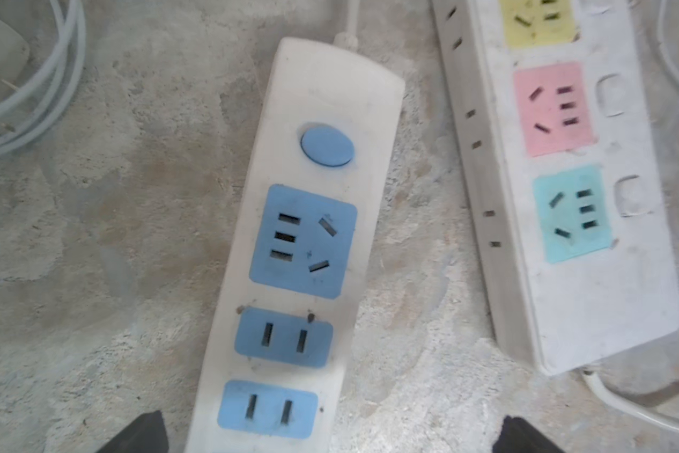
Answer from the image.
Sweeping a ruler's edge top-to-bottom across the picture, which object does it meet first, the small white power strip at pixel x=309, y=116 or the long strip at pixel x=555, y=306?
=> the small white power strip
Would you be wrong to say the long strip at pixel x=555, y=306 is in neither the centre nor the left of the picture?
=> no
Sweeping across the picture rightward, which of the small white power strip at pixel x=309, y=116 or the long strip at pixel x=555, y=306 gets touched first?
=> the small white power strip
